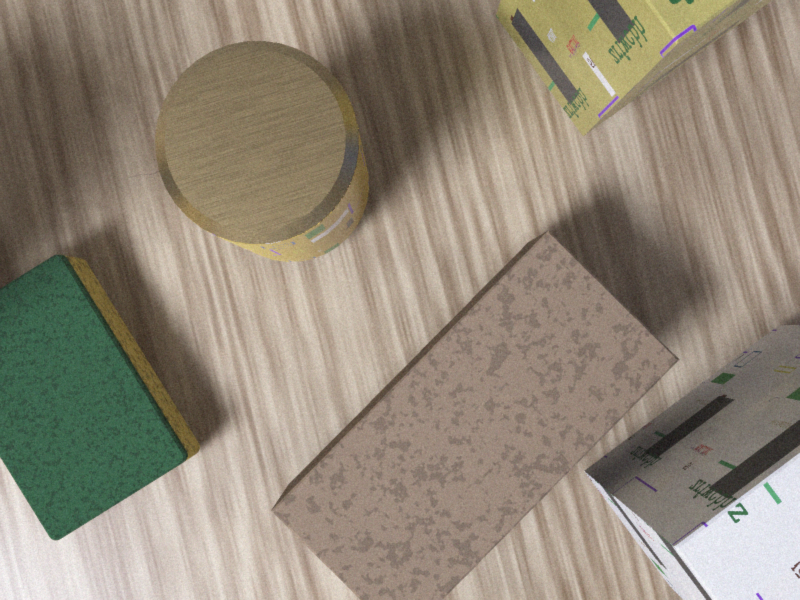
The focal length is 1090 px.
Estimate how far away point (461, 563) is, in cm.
40.4
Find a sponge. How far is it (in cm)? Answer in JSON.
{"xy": [79, 399], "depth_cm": 43.6}
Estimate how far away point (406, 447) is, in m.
0.405
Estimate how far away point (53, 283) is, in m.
0.437
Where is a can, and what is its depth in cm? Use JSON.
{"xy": [264, 151], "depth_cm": 34.9}
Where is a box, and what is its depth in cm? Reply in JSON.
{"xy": [474, 429], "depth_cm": 40.5}
